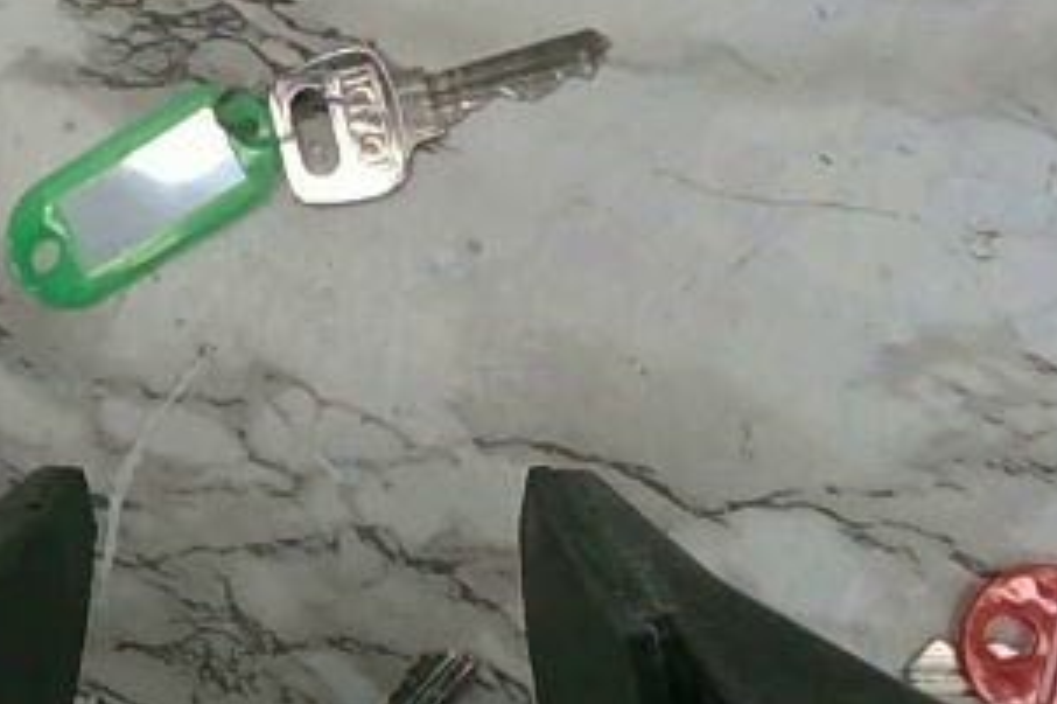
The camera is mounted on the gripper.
To shrink the gap between the green-tagged key at (x=187, y=169) and the metal key blade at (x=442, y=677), which way in the picture should the green-tagged key at (x=187, y=169) be slid, right or left?
A. left B. right
Answer:
B. right
Tearing strips off a print of this image starting at its top, which of the green-tagged key at (x=187, y=169) or the metal key blade is torn away first?
A. the green-tagged key B. the metal key blade
Answer:
A. the green-tagged key
To drag a selection box from the center of the metal key blade to the center of the green-tagged key at (x=187, y=169) in top-origin pixel coordinates, would the y displacement be negative or positive?
A. negative B. positive
Answer:
A. negative
With the gripper at the image centre, which of its sides is less likely to bump the green-tagged key at (x=187, y=169), left or right?
A. left B. right
Answer:
B. right
